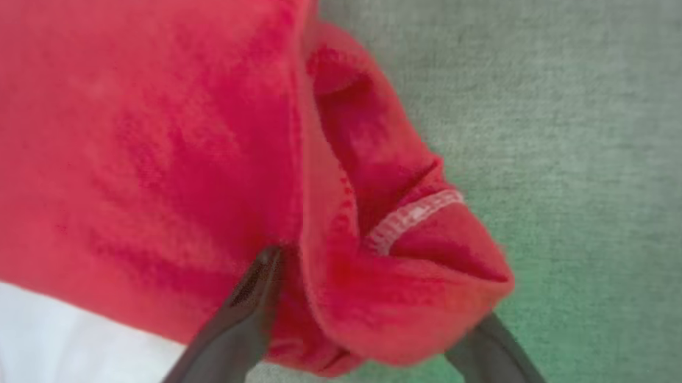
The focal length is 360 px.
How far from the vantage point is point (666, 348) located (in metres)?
0.093

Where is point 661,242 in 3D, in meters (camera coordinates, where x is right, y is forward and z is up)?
(0.085, 0.093, -0.014)

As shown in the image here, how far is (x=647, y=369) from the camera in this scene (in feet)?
0.307

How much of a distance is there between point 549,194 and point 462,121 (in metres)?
0.030

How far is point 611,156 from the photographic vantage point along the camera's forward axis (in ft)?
0.309

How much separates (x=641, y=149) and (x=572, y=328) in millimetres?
51

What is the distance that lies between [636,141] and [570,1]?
4.1 cm

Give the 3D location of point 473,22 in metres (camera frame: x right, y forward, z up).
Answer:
(0.036, 0.097, 0.046)

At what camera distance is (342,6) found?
0.330ft

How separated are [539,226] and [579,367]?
0.040 metres

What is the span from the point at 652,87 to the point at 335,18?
0.287 ft

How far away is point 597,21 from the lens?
9.5cm

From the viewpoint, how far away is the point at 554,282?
0.096 m

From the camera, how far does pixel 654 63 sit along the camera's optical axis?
0.093m

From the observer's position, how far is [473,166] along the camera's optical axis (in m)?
0.098

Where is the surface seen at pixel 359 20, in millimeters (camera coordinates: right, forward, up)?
(5, 100, 47)

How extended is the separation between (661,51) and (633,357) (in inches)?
3.27

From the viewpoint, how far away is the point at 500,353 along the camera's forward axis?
70 mm
